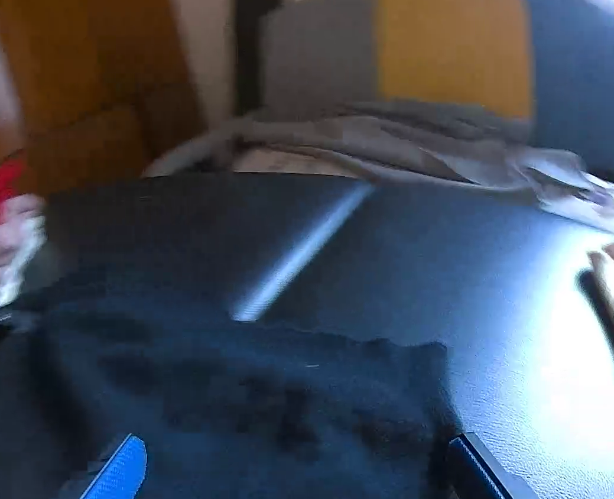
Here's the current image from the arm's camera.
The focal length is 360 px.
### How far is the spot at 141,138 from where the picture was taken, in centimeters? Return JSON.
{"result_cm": 122.9}

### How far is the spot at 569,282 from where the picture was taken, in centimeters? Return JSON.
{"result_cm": 23.9}

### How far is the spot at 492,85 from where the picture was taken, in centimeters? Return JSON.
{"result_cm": 70.6}

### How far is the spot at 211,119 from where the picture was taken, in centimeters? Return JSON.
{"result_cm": 151.7}

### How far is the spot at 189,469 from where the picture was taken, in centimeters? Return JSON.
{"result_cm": 13.2}

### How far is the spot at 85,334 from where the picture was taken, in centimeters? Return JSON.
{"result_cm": 22.6}

